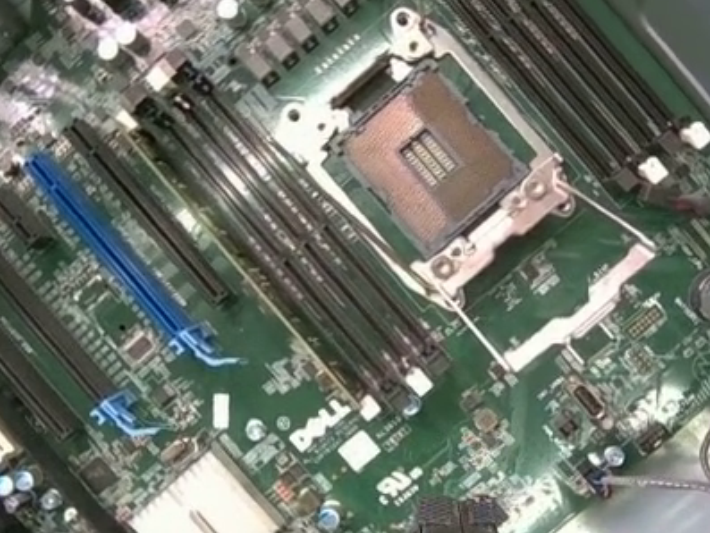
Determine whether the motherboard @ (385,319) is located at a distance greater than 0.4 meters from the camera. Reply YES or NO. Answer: NO
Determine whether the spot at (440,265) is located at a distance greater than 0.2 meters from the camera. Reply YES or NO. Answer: YES
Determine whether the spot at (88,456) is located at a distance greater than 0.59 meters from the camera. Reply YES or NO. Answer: NO
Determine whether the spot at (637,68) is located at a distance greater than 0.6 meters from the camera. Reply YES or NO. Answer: NO
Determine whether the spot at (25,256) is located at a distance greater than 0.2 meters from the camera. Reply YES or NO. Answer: YES
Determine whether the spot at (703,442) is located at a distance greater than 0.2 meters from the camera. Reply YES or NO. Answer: YES
